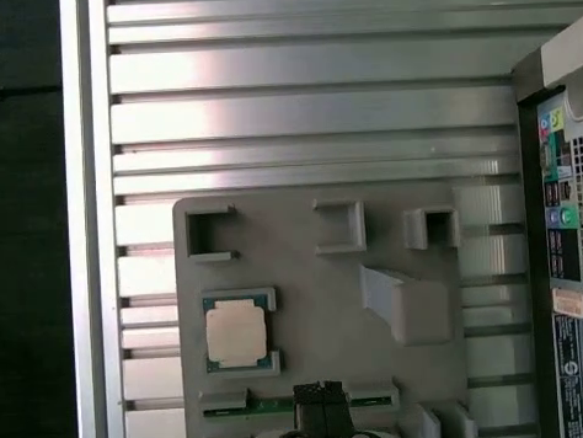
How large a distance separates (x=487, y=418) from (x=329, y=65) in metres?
0.306

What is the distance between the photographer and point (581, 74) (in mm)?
306

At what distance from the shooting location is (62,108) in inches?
48.55

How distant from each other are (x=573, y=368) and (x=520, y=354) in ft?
0.122

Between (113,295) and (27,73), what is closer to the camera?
(113,295)

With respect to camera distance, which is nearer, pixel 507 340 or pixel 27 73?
pixel 507 340

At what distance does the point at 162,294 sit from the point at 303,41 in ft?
0.752

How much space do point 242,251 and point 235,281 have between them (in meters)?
0.023

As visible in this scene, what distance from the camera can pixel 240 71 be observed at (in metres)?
0.386

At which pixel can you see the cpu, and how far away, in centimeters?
(234, 332), 35.9 centimeters

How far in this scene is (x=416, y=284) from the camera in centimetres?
24.1

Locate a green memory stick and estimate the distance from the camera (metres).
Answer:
(269,404), 0.362 metres

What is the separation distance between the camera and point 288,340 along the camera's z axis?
375 mm

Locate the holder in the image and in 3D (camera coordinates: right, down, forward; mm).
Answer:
(317, 286), at (20, 51, 377)

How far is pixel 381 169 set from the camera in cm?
38.6

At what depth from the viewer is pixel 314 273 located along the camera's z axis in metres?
0.377

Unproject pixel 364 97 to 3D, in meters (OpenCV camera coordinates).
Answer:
(0.058, -0.096, 0.388)

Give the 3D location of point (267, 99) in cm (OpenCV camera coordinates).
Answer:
(-1.9, -9.5, 38.6)

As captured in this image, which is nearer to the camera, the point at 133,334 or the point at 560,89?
the point at 560,89

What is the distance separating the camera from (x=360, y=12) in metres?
0.389
